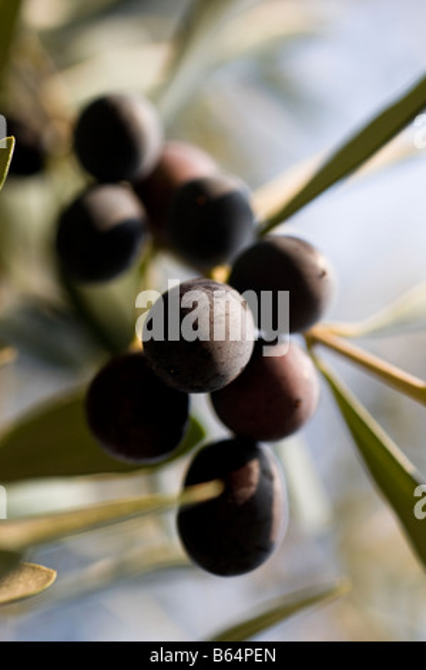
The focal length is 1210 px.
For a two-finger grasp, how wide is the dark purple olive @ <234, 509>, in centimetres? 1.5
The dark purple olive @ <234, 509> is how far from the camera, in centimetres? 17.0
